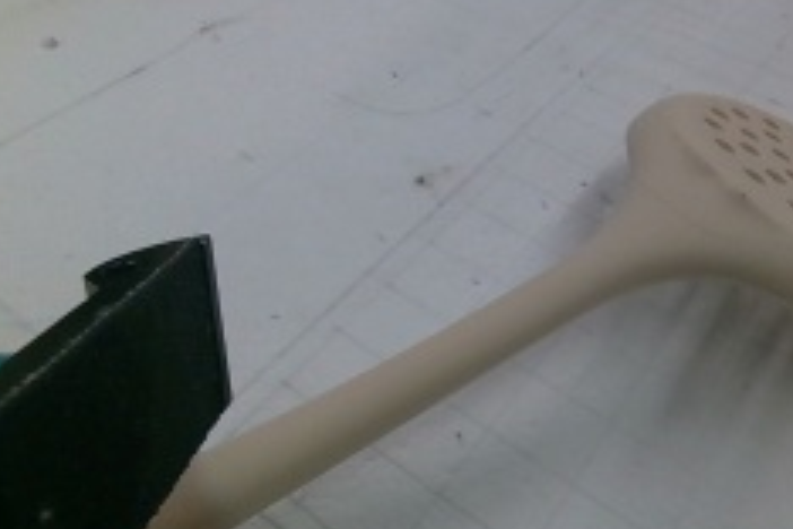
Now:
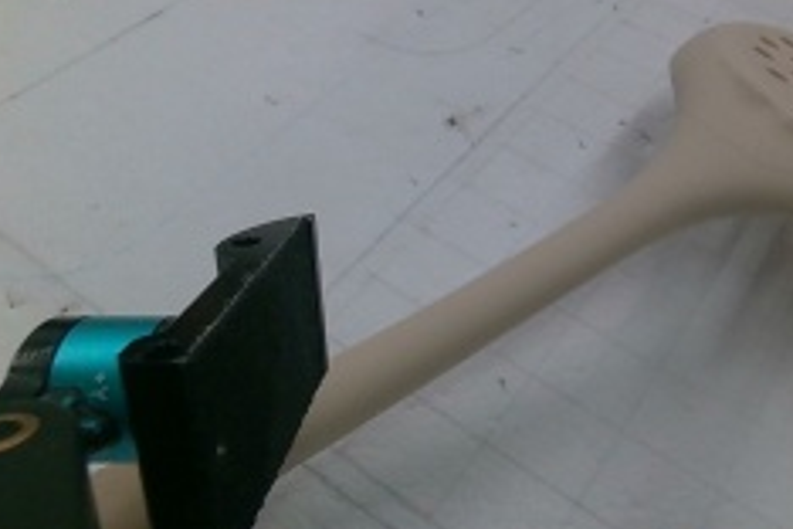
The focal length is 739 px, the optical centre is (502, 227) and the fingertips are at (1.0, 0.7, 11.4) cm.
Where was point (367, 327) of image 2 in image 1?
[330, 379]
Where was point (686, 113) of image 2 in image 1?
[637, 180]
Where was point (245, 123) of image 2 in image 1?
[220, 178]
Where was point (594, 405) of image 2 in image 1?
[547, 459]
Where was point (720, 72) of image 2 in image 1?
[670, 142]
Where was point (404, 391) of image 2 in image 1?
[363, 443]
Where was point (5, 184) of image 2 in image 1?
out of view
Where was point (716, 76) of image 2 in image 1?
[667, 145]
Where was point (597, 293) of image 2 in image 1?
[554, 350]
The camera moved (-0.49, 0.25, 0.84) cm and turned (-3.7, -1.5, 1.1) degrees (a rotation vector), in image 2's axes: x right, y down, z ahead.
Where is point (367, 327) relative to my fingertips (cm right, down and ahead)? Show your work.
In image 1: (330, 379)
Lens distortion: small, but there's too little parallax to triangulate reliably
Depth by eye ≈ 17.6 cm
Right of the camera = (x − centre x) × depth / focal length = (367 − 502) × 17.6 / 739 = -3.2 cm
Down from the camera = (y − centre y) × depth / focal length = (327 − 227) × 17.6 / 739 = 2.4 cm
Offset = (right, down, depth) − fingertips = (-3.2, 2.4, 17.6) − (1.0, 0.7, 11.4) = (-4.2, 1.7, 6.2) cm
If I closed now, would that point be between the fingertips? no
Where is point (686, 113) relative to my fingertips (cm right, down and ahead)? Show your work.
In image 1: (637, 180)
Lens distortion: small
Corrected for the turn = (637, 180) rotated by (3.7, 1.5, -1.1) degrees = (657, 129)
Disparity in x = 657 − 686 = -29 px
Pixels from centre = 657 − 502 = 155 px
Depth = (focal length × move right − pixels from centre × move ahead) / disparity = (739 × (-0.49) − 155 × 0.84) / (-29) = (-362.11 − 130.2) / (-29) = -492.31 / (-29) = 17.0 cm
Right of the camera = (x − centre x) × depth / focal length = (686 − 502) × 17.0 / 739 = 4.2 cm
Down from the camera = (y − centre y) × depth / focal length = (113 − 227) × 17.0 / 739 = -2.6 cm
Offset = (right, down, depth) − fingertips = (4.2, -2.6, 17.0) − (1.0, 0.7, 11.4) = (3.2, -3.3, 5.6) cm
If I closed now, would that point be between the fingertips? no
